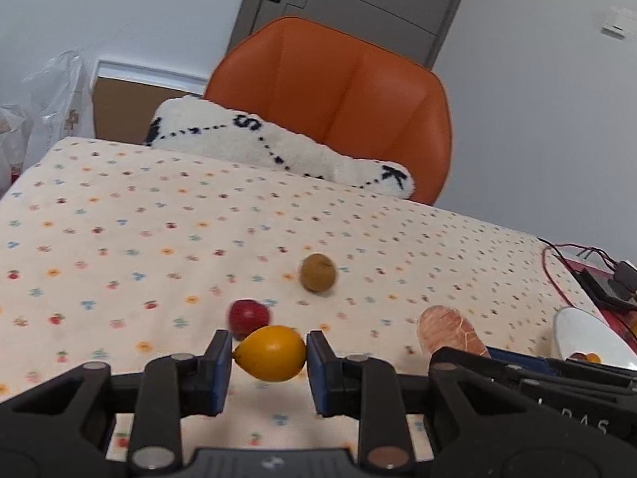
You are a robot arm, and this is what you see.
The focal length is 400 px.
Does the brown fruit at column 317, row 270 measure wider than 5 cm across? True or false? false
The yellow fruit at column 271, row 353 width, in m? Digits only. 0.024
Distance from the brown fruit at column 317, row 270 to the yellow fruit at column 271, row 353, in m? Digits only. 0.133
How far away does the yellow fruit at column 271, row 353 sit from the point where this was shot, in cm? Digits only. 14.8
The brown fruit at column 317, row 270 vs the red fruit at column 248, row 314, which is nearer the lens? red fruit
